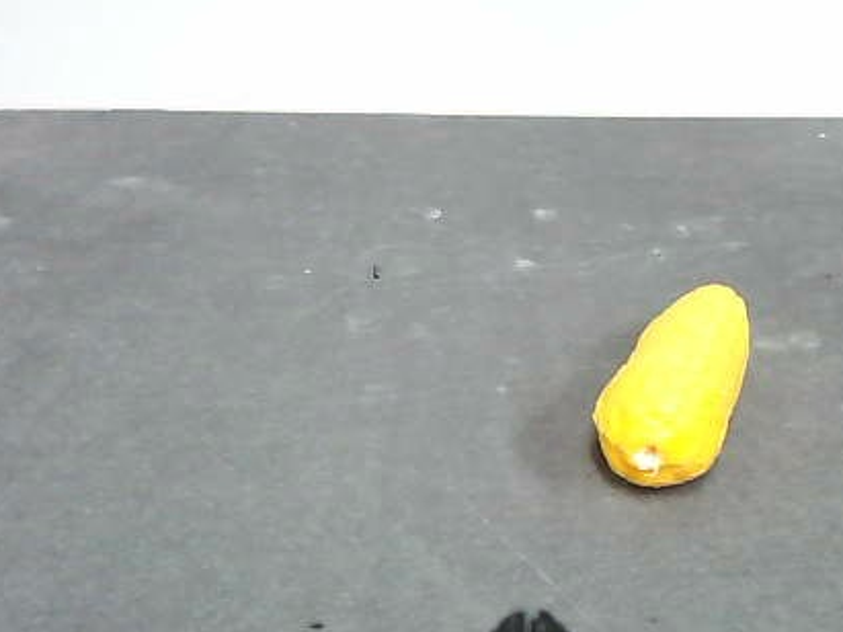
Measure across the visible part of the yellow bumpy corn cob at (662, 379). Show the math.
Real size ~ 4.5 cm
Edge pixels: (620, 365), (735, 403)
Apparent size = sqrt((735 - 620)**2 + (403 - 365)**2) = 121 px
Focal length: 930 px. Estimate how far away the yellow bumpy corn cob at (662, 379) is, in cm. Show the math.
Depth = focal length * real size / apparent size = 930 * 4.5 / 121 = 34.6 cm
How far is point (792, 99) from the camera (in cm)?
71.1
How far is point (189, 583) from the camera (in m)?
0.294
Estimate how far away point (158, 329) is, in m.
0.425
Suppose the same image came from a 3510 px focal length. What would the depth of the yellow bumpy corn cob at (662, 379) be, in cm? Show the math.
Depth = focal length * real size / apparent size = 3510 * 4.5 / 121 = 130.5 cm
